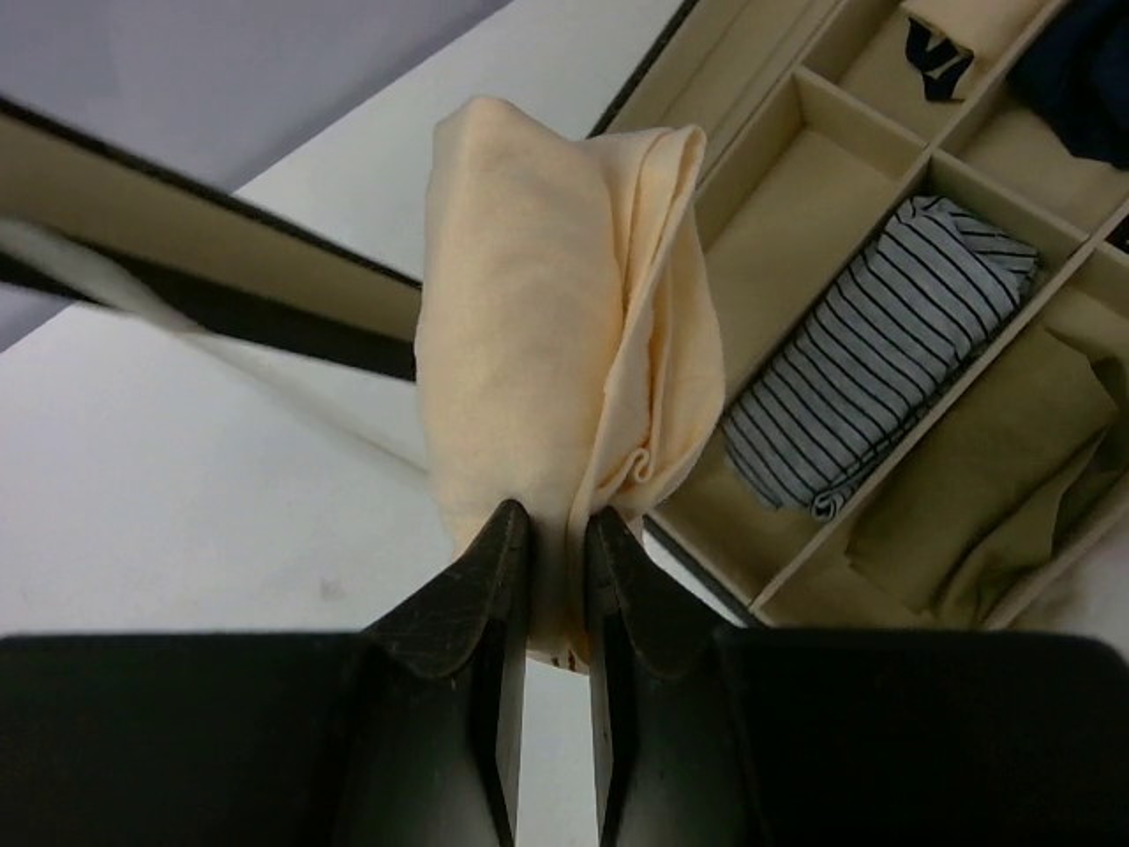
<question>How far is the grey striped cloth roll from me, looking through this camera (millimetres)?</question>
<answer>224</answer>
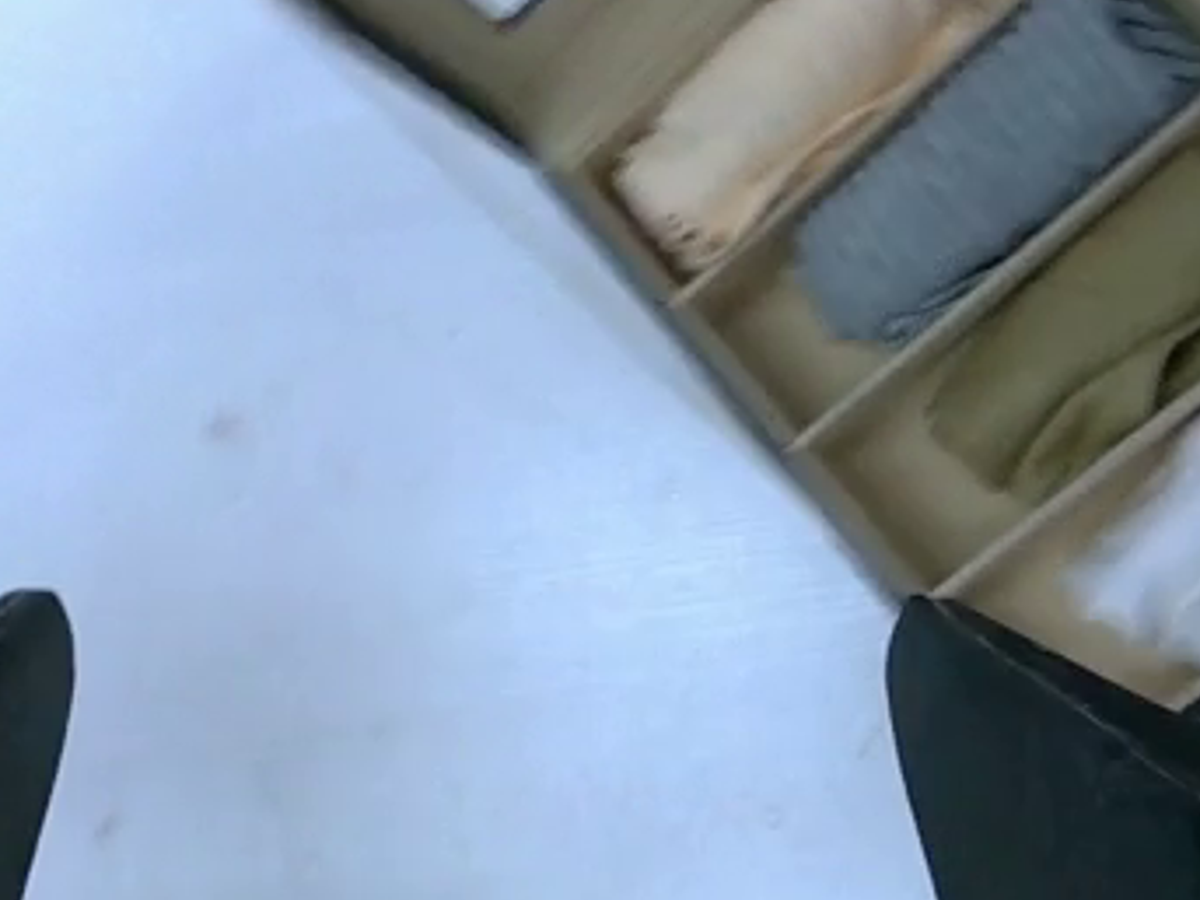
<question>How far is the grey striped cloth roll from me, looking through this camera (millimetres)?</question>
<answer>368</answer>
